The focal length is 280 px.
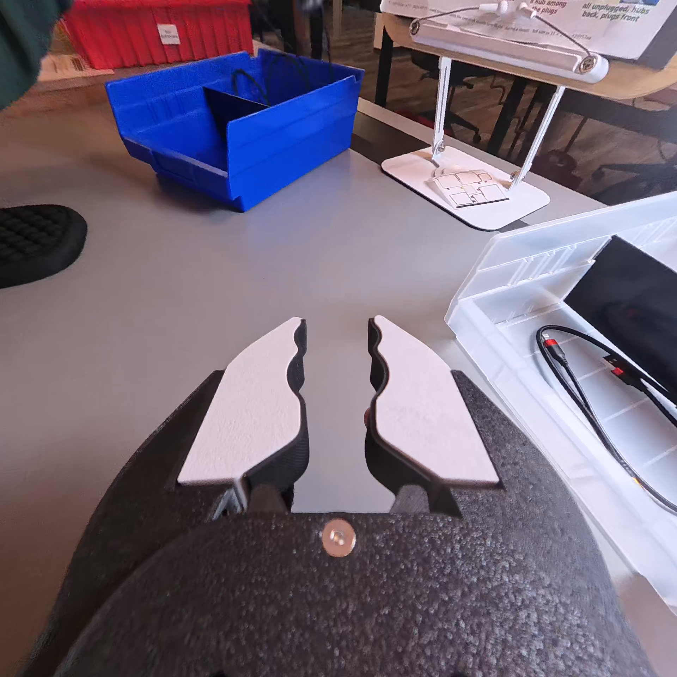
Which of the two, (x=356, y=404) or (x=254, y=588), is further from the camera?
(x=356, y=404)

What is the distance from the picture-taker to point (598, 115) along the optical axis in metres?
1.155

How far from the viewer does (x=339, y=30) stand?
459.1 cm

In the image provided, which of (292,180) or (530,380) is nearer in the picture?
(530,380)

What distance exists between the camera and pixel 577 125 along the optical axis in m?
2.230

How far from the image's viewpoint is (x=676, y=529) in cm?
13.8

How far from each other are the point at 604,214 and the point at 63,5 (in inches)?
21.54

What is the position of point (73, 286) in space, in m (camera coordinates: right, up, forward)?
(-0.270, 0.053, 0.290)

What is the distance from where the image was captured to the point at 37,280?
292mm

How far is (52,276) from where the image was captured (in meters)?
0.297

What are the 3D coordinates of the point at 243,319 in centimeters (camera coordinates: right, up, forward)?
(-9.2, 1.8, 27.3)

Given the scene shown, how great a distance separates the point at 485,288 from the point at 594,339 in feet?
0.412

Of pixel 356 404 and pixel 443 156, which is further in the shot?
pixel 443 156

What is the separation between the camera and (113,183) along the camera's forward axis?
1.341 ft

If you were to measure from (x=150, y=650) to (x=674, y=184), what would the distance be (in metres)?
2.887

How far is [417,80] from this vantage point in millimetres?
3400

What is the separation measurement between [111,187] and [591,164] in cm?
314.9

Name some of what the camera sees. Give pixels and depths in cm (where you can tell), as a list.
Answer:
- clear plastic bin (487, 292)
- black divider (629, 289): 24.0 cm
